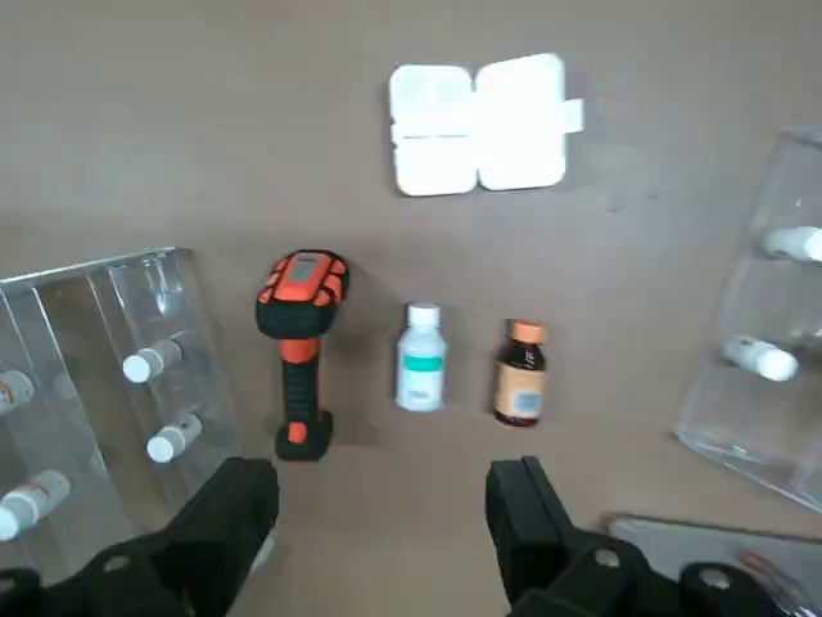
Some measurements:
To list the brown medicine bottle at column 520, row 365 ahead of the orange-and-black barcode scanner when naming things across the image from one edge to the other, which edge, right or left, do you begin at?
right

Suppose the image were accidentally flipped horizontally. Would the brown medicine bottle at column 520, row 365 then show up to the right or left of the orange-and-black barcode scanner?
left

